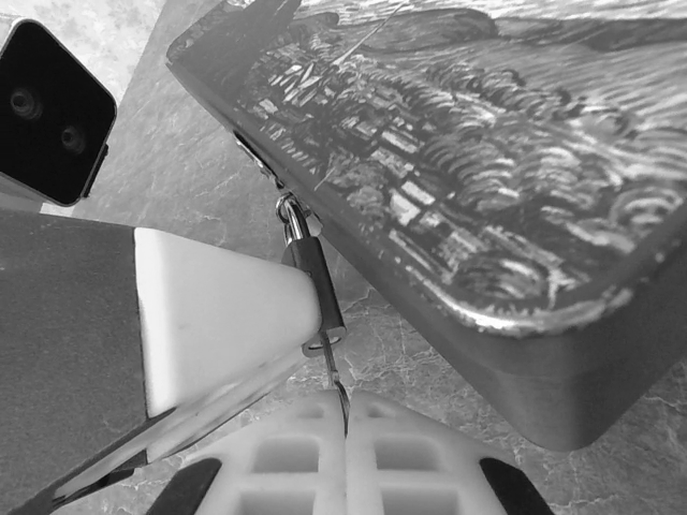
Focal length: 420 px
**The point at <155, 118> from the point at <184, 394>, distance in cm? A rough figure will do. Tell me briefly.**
48 cm or so.

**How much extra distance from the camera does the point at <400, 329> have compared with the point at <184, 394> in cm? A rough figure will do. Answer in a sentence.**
The gap is 11 cm.

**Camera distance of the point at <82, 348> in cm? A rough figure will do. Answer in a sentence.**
It's about 7 cm away.

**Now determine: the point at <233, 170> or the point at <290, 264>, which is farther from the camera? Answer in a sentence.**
The point at <233, 170> is more distant.

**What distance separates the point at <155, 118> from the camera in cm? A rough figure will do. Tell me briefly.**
Roughly 47 cm.

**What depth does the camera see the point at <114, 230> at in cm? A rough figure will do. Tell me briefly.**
About 8 cm.

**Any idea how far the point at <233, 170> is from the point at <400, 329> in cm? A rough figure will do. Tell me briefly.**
About 20 cm.

